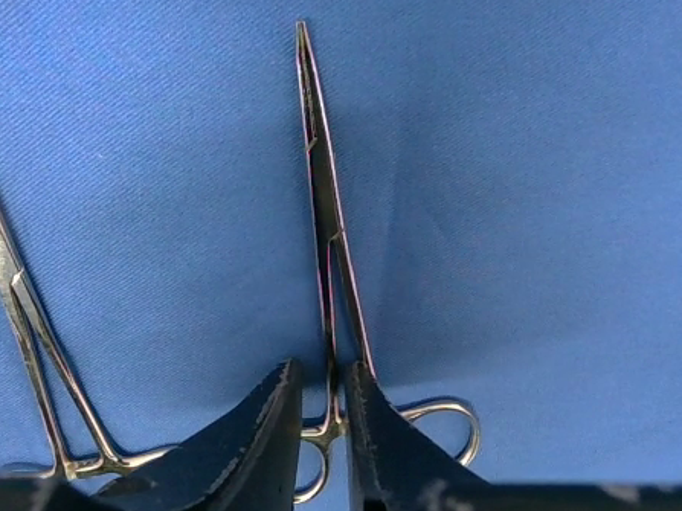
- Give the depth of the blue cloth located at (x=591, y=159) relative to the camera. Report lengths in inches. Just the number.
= 5.2
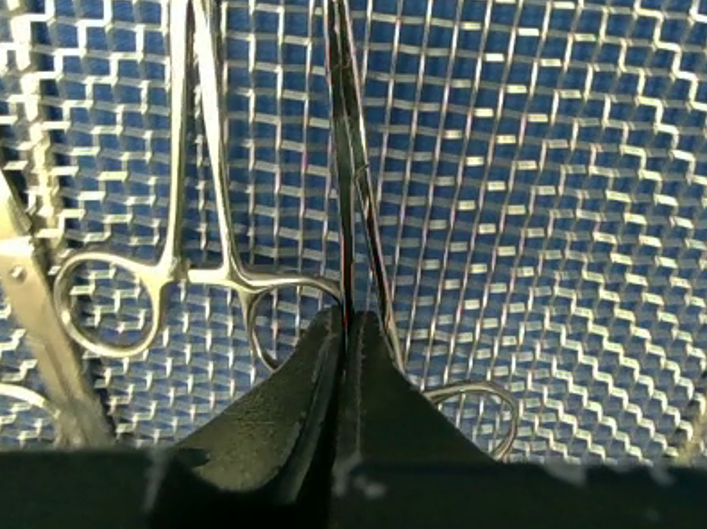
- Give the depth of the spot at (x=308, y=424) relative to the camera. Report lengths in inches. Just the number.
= 3.4
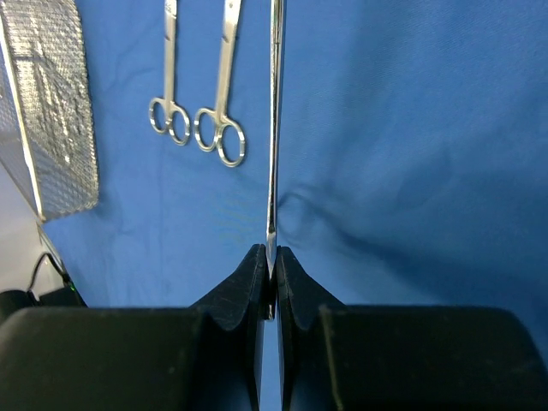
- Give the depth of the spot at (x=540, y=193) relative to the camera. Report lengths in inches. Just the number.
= 4.1
